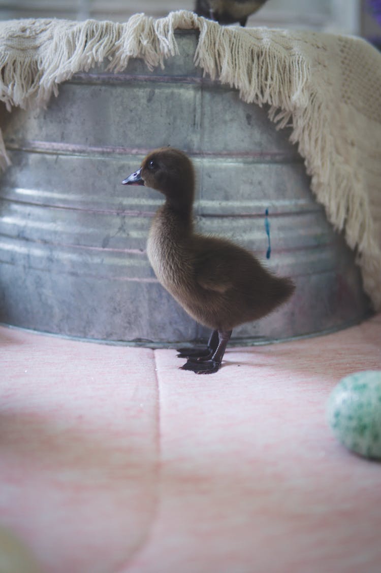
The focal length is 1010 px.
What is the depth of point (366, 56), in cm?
70.0
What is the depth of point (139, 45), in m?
0.62
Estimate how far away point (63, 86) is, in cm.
64.6
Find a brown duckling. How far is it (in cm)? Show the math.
Pixel: (203, 262)
Edges: (150, 154), (234, 326)
Span in the image = √((234 - 150)² + (326 - 154)²) = 191 px
Real span ≈ 11.5 cm
Distance = focal length · real span / span in the image = 1010 · 11.5 / 191 = 60.8 cm
